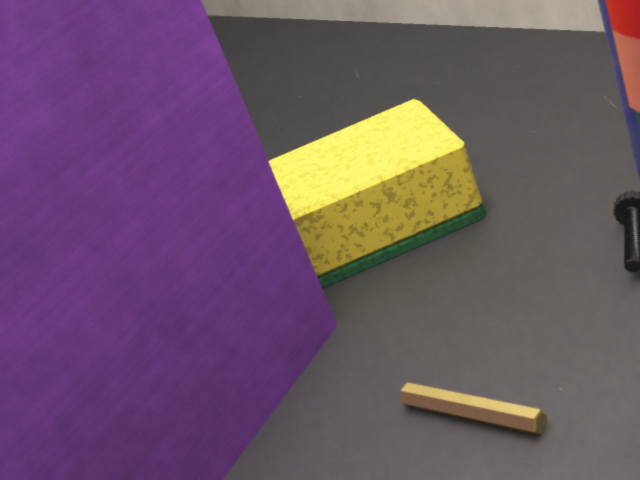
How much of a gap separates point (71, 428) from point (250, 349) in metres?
0.09

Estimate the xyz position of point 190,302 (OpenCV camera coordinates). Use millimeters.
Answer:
(-45, 22, 356)

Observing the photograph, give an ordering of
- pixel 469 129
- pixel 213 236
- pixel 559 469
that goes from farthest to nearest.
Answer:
pixel 469 129
pixel 213 236
pixel 559 469

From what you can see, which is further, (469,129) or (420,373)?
(469,129)

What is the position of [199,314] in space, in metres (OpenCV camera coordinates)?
(-0.042, 0.026, 0.360)

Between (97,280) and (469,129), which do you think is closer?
(97,280)

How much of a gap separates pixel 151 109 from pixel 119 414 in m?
0.10

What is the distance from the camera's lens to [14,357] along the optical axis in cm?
29.6

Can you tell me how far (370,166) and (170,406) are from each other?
158 millimetres

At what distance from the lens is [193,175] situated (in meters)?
0.36

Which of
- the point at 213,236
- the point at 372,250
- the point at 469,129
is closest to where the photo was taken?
the point at 213,236

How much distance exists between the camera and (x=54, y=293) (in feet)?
1.01

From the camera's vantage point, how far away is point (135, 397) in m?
0.33

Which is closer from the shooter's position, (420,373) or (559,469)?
(559,469)

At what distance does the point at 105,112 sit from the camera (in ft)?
1.07

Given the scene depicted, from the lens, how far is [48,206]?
1.005ft

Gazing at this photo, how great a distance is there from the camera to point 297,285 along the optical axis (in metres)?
0.41

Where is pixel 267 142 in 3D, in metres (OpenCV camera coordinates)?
(-0.033, -0.061, 0.637)

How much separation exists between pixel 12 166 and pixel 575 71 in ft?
1.19

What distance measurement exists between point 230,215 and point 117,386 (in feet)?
0.26

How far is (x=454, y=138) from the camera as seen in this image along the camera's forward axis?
450 millimetres

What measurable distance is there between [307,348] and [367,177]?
8.3 centimetres

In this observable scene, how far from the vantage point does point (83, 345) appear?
1.039ft
